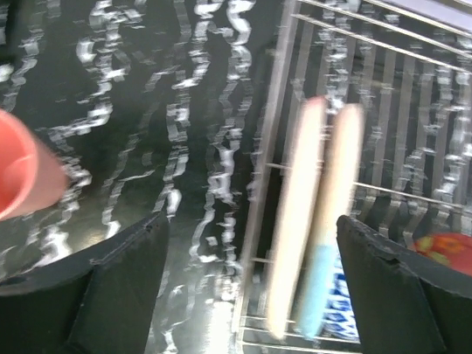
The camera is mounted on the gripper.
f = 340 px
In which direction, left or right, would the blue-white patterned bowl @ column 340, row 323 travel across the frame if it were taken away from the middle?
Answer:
right
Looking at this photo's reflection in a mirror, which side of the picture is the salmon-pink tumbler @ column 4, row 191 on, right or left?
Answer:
right
